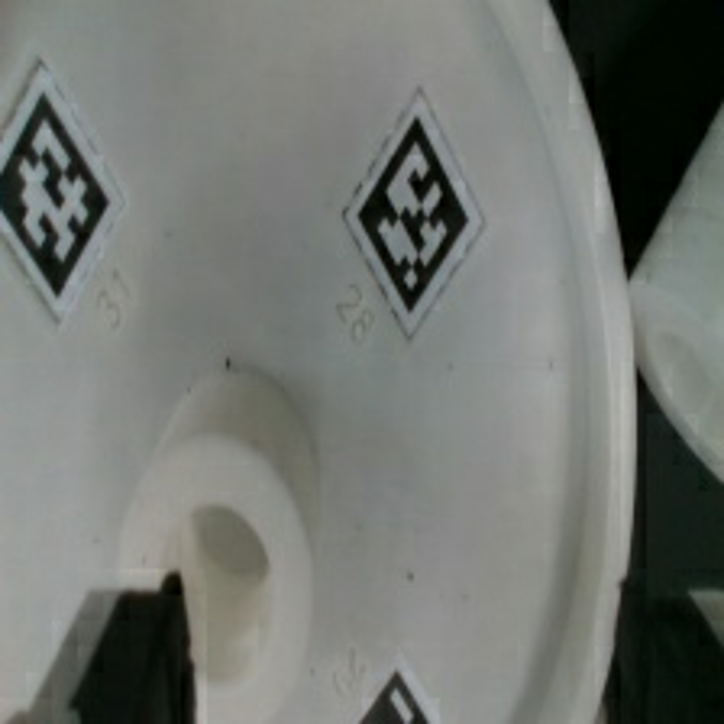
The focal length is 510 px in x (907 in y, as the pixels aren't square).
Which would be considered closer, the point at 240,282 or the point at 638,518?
the point at 240,282

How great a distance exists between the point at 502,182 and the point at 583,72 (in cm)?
2.6

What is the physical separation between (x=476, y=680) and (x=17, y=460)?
0.131 metres

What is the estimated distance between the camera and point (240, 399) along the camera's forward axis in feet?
0.421

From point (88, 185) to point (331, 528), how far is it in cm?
7.8

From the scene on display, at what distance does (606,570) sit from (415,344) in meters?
0.061

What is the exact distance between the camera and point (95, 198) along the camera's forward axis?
0.125 m

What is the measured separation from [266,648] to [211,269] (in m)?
0.054

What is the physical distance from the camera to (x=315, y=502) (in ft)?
0.448

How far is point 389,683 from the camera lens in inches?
5.92

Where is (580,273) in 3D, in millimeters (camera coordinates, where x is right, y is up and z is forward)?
(53, 12, 127)

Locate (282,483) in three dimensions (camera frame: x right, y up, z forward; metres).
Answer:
(-0.019, -0.016, 0.117)

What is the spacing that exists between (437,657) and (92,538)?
0.098m

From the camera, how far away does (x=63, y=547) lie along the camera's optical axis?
139 mm

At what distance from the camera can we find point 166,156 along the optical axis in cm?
12.4

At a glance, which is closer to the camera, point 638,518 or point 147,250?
point 147,250

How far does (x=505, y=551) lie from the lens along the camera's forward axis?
5.71 inches

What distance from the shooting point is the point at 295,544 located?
0.117 m

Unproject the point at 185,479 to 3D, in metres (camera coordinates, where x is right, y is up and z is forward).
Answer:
(-0.041, -0.016, 0.116)

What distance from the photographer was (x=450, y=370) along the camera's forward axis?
0.136 metres
